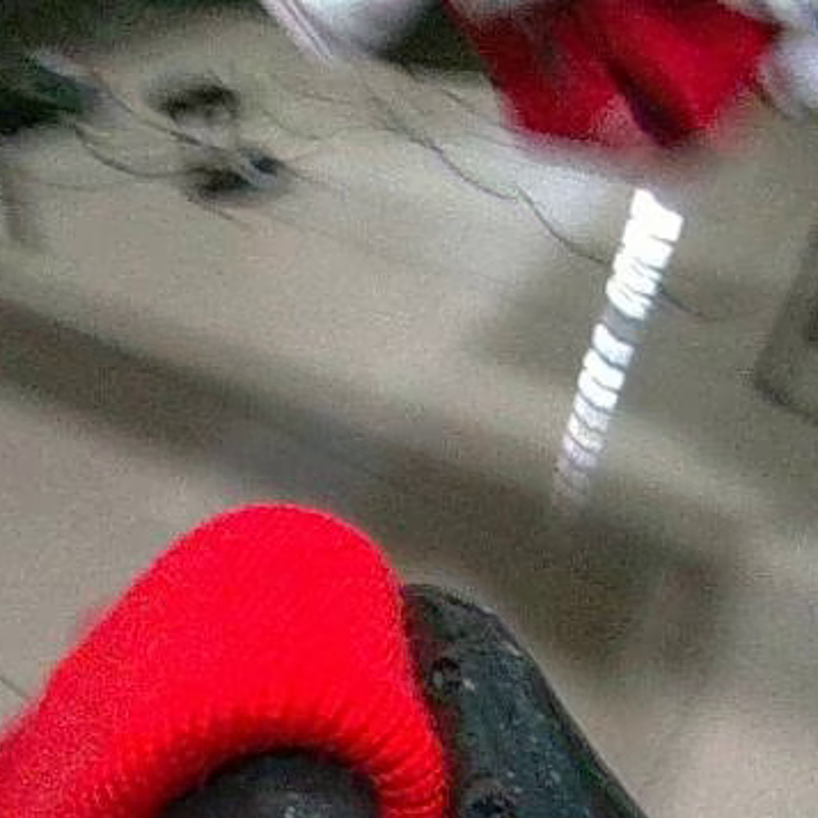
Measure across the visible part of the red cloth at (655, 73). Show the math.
Actual size ~ 13.4 cm
Opposite edges: (491, 73), (754, 73)
Size in the image = 754 - 491 = 263 px
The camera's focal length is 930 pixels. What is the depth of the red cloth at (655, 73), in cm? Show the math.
Depth = focal length * actual size / size in the image = 930 * 13.4 / 263 = 47.4 cm
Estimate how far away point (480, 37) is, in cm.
50.0
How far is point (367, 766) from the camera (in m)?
0.061
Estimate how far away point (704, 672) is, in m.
0.981
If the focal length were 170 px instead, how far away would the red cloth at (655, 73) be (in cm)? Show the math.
Depth = focal length * actual size / size in the image = 170 * 13.4 / 263 = 8.7 cm
